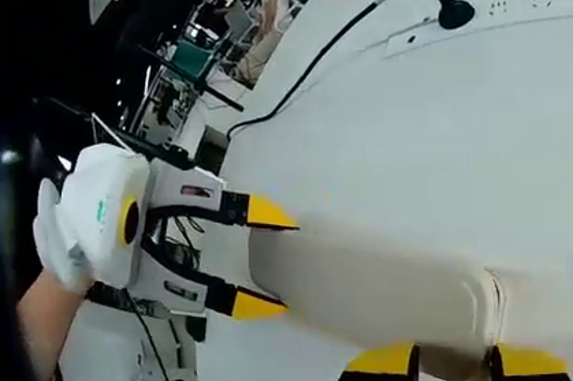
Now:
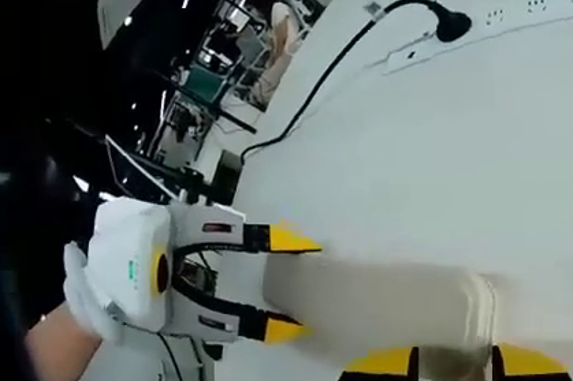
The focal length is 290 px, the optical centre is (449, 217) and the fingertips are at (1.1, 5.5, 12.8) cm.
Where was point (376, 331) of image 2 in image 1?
[369, 319]
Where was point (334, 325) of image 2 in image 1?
[323, 310]
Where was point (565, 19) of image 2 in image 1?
[570, 17]
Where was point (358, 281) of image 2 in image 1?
[349, 267]
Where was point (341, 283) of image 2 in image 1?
[331, 267]
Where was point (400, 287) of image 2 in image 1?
[390, 280]
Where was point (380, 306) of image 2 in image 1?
[370, 298]
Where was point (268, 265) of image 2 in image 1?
[251, 243]
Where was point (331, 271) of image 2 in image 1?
[320, 253]
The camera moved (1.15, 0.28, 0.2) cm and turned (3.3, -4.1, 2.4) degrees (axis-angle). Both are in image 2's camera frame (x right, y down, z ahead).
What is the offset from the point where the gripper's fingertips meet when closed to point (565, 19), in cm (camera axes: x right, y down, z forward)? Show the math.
Same point in image 1: (570, 17)
Lens distortion: significant, but it mostly cancels in the depth
With the camera's turn undone = (570, 17) rotated by (-3.3, 4.1, -2.4) degrees = (582, 30)
Disparity in x = 582 - 565 = 17 px
Pixels from centre = 582 - 449 = 133 px
Depth = (focal length * move right - pixels from centre * move ahead) / disparity = (290 * 1.15 - 133 * 0.2) / 17 = (333.5 - 26.6) / 17 = 306.9 / 17 = 18.1 cm
Right of the camera ~ 9.5 cm
Down from the camera ~ -16.1 cm
Offset = (right, down, depth) - fingertips = (9.5, -16.1, 18.1) - (1.1, 5.5, 12.8) = (8.4, -21.6, 5.3) cm
Between the fingers? no
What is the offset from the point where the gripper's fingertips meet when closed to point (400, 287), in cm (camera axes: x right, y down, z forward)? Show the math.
Same point in image 1: (390, 280)
Lens distortion: too large to triangulate
Depth by eye ~ 14.9 cm
Right of the camera = (x - centre x) * depth / focal length = (400 - 449) * 14.9 / 290 = -2.5 cm
Down from the camera = (y - centre y) * depth / focal length = (287 - 217) * 14.9 / 290 = 3.6 cm
Offset = (right, down, depth) - fingertips = (-2.5, 3.6, 14.9) - (1.1, 5.5, 12.8) = (-3.6, -1.9, 2.1) cm
Between the fingers? no
